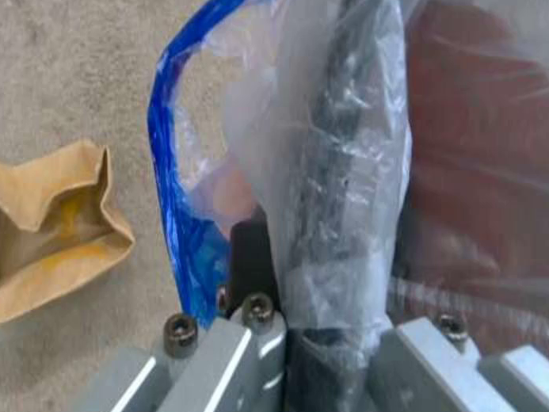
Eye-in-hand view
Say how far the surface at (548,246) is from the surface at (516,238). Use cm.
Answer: 1.3
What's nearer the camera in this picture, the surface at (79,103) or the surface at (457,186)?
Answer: surface at (457,186)
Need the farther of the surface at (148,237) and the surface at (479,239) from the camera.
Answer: surface at (148,237)
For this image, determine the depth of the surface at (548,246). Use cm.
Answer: 18.9
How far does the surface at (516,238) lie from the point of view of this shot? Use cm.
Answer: 19.5
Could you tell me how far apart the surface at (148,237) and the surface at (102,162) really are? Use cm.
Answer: 9.7
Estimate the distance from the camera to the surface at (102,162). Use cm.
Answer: 35.1
